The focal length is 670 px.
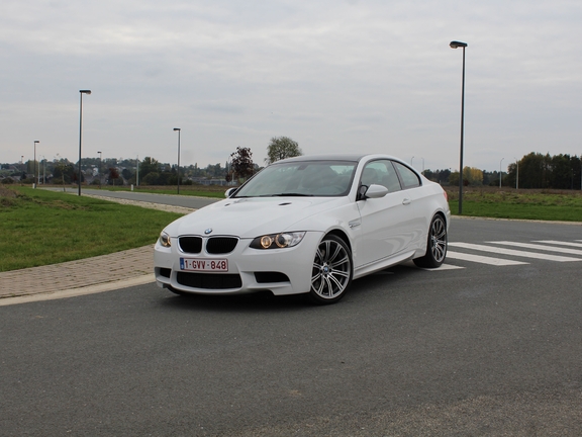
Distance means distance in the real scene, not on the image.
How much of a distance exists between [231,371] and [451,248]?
808 cm

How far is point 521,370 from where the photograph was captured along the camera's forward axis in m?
4.62

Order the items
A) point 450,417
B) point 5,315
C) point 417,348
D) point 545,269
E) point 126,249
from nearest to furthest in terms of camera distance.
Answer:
point 450,417, point 417,348, point 5,315, point 545,269, point 126,249

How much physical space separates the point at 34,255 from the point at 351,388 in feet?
26.7

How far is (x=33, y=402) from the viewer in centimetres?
404

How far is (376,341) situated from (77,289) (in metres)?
4.21

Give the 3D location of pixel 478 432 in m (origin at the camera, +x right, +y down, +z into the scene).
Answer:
(0.98, 1.12, 3.54)

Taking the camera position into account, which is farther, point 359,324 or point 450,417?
point 359,324

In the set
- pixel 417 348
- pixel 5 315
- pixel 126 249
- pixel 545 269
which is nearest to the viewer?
pixel 417 348

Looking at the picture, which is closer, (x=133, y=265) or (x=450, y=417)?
(x=450, y=417)

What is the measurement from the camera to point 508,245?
12.7 m

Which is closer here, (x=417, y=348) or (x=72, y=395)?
(x=72, y=395)

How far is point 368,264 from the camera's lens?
7.68 meters

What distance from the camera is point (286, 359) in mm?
4914

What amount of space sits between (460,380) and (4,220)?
51.2 ft

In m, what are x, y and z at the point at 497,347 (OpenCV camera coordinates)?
(1.60, 1.00, 5.23)

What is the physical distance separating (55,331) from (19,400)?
1.85m

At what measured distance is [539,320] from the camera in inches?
245

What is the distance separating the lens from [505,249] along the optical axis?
11941 mm

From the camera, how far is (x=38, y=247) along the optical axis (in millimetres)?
11789

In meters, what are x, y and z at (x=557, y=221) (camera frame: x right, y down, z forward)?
(8.62, 0.08, 21.84)

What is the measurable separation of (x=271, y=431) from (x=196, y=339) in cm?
210

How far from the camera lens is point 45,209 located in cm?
2212
